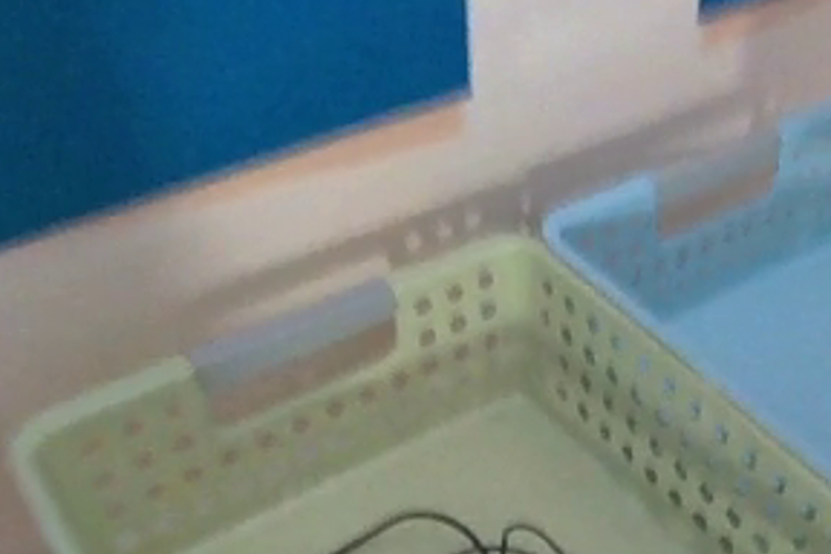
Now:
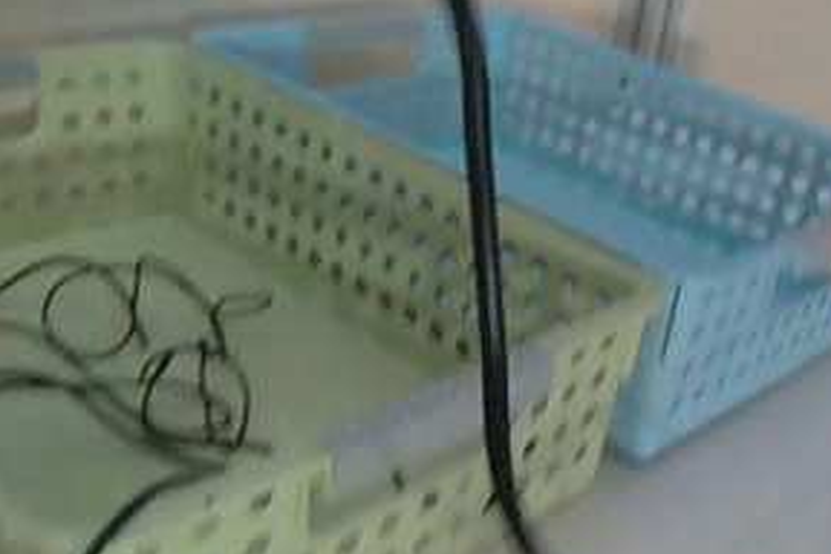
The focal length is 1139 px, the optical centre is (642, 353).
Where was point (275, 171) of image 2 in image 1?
[633, 401]
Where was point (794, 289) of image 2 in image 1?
out of view
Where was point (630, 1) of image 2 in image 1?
out of view
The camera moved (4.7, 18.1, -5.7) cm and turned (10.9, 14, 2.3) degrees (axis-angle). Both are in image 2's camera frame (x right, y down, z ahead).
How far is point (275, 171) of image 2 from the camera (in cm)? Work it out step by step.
Match in image 1: (633, 401)
Lens distortion: small
Without the rotation = (633, 401) rotated by (-10.9, -14, -2.3) degrees = (350, 635)
Shift in y = 635 − 171 = 464 px
Pixels from centre = 635 − 353 = 282 px
Depth = (focal length × move down − pixels from centre × move ahead) ÷ shift = (1139 × 18.1 − 282 × (-5.7)) ÷ 464 = (20615.9 − (-1607.4)) ÷ 464 = 22223.3 ÷ 464 = 47.9 cm
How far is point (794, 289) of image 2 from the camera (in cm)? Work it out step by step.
Match in image 1: out of view, so can't triangulate
Estimated depth ≈ 45.0 cm
